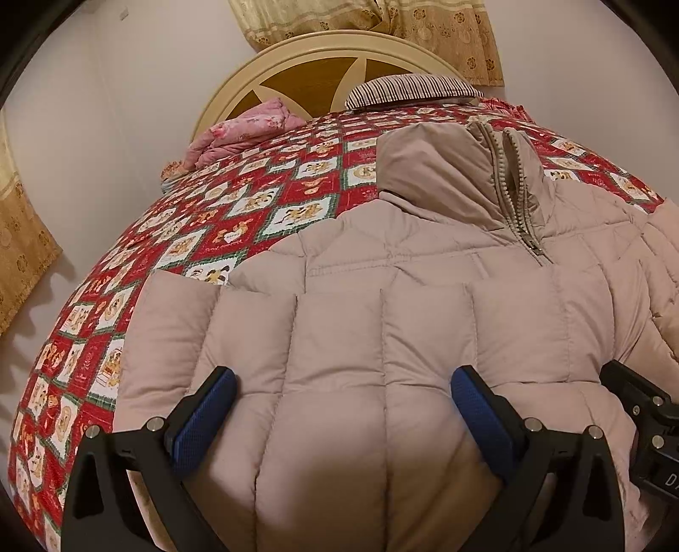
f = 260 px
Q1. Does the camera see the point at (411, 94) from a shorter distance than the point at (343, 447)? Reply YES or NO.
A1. NO.

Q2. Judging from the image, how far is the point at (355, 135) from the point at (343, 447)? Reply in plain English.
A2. The distance separating the point at (355, 135) and the point at (343, 447) is roughly 67.5 cm.

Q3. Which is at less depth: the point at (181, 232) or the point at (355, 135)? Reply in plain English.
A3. Out of the point at (181, 232) and the point at (355, 135), closest to the camera is the point at (181, 232).

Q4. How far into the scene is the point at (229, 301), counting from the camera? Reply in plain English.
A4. The distance from the camera to the point at (229, 301) comes out to 13.3 cm.

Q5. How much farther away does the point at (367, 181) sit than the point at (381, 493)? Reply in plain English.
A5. Along the depth axis, the point at (367, 181) lies beyond the point at (381, 493) by 25.1 cm.

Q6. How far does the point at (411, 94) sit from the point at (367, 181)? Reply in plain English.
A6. A straight line from the point at (367, 181) to the point at (411, 94) would be 92.8 cm long.

